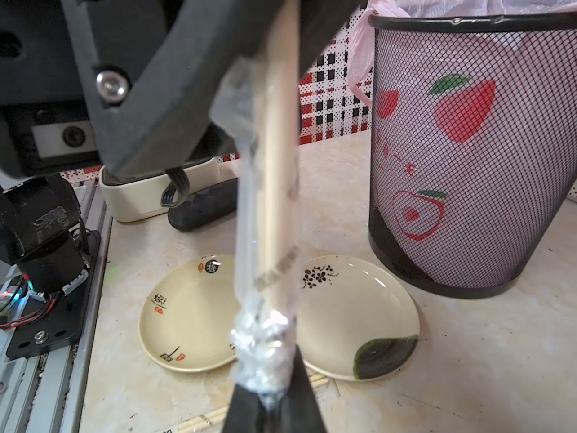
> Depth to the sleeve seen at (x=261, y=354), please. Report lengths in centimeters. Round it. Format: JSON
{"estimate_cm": 7}
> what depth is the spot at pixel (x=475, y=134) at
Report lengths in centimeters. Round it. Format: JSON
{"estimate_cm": 27}
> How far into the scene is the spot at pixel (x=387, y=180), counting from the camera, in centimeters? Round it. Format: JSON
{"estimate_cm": 35}
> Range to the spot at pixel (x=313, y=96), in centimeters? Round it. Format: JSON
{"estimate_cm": 75}
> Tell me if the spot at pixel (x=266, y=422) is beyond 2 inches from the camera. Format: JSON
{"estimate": true}
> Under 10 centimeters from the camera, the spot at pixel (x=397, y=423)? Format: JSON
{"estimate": false}
